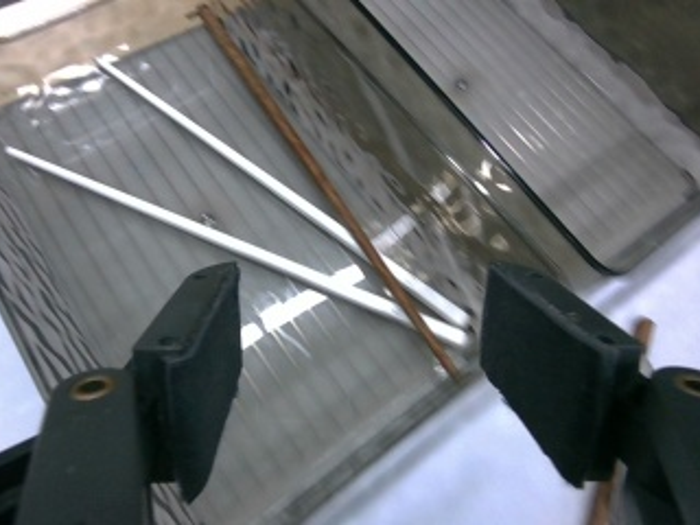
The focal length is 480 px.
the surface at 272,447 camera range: 20.2 centimeters
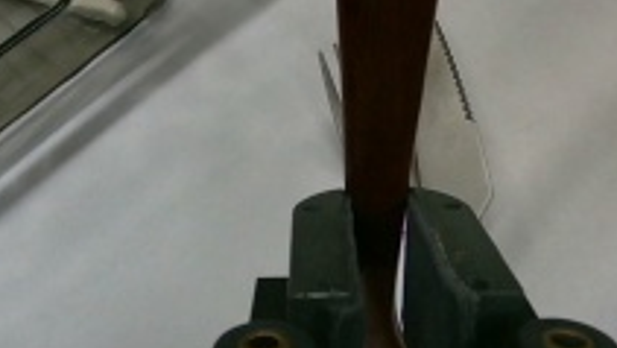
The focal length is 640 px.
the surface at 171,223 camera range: 19.7 centimeters
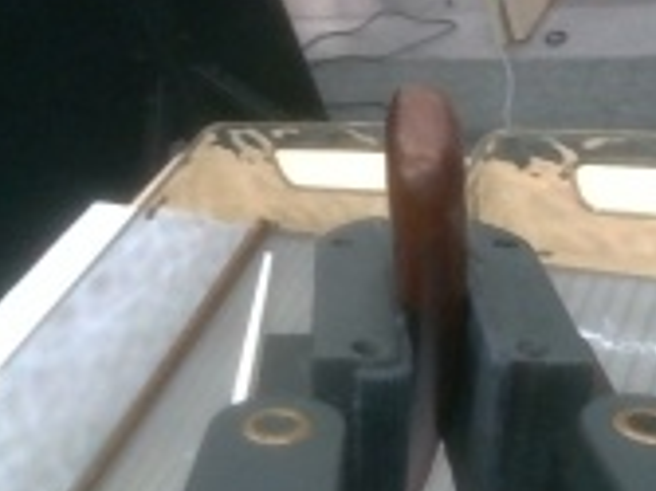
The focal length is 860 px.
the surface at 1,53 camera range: 131.1 centimeters
